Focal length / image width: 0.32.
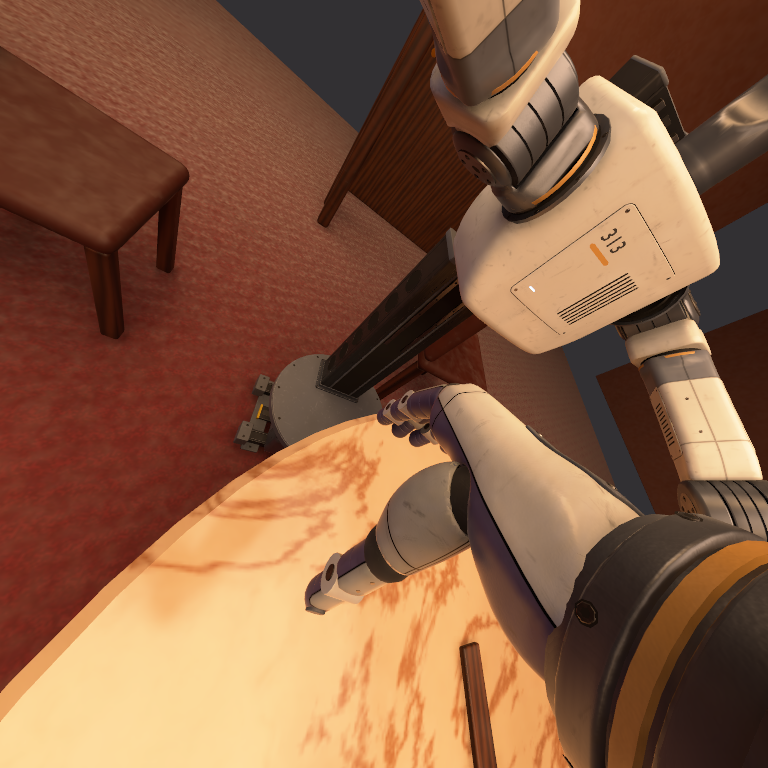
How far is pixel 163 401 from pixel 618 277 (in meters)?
1.228

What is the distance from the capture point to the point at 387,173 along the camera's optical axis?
221.3cm

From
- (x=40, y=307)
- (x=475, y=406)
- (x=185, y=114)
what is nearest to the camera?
(x=475, y=406)

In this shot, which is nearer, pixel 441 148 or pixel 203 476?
pixel 203 476

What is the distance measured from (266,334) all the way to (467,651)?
1.275 metres

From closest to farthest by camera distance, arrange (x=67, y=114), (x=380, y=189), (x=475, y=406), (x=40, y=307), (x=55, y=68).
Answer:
1. (x=475, y=406)
2. (x=67, y=114)
3. (x=40, y=307)
4. (x=55, y=68)
5. (x=380, y=189)

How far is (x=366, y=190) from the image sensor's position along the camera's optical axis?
232.1 cm

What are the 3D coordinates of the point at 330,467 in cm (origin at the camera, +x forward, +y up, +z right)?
(37.9, -11.3, -7.2)

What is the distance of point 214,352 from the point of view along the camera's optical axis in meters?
1.122

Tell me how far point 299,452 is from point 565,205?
0.444 m

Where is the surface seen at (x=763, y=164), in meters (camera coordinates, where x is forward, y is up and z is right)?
(2.068, 1.616, 2.794)

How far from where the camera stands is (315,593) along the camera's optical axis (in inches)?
5.29

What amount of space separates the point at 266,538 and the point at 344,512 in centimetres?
9.8

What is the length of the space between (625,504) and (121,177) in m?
1.125

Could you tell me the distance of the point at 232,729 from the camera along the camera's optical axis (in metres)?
0.231

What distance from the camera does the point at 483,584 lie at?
3.02 inches

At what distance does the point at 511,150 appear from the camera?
0.285m

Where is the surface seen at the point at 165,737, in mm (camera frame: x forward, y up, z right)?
(210, -264, -163)

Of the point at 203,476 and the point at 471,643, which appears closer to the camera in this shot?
the point at 471,643

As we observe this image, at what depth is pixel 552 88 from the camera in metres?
0.262

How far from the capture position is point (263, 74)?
7.577 ft

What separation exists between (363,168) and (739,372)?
498.7 cm

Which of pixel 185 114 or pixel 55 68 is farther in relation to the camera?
pixel 185 114
